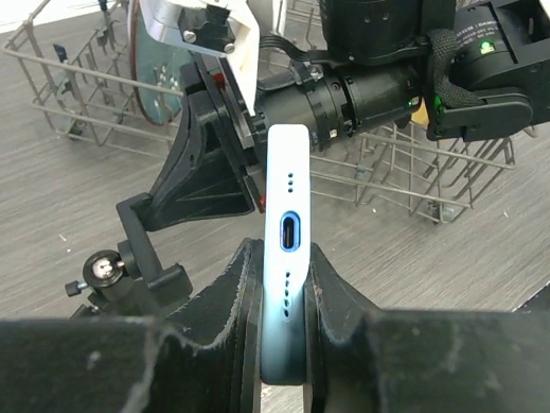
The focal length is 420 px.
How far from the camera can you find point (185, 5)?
0.588 ft

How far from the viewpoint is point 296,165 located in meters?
0.114

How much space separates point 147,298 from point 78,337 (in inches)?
10.15

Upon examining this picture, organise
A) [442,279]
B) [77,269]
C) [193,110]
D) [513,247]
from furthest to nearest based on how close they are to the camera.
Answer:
[513,247], [442,279], [77,269], [193,110]

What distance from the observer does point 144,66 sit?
0.440 m

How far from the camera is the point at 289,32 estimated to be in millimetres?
684

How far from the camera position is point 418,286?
1.581 feet

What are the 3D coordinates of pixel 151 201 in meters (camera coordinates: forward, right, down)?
(0.291, -0.086, -0.004)

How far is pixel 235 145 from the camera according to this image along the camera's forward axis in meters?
0.239

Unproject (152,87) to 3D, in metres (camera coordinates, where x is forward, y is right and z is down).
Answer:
(0.390, -0.115, -0.111)

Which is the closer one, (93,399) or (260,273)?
(93,399)

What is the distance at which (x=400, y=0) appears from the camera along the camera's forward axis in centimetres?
19.8

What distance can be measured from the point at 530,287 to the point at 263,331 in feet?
1.672

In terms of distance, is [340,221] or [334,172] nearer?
[340,221]

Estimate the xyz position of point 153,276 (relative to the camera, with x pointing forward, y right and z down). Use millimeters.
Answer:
(260, -75, 43)

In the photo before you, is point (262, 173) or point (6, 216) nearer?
point (262, 173)

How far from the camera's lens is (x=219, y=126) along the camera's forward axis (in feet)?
0.744

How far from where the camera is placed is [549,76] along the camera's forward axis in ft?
0.728

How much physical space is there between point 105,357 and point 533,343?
3.3 centimetres

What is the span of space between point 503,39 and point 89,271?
28.7cm

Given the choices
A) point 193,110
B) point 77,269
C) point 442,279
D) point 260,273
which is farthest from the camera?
point 442,279

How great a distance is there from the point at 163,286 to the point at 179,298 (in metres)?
0.021

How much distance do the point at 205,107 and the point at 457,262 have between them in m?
0.402
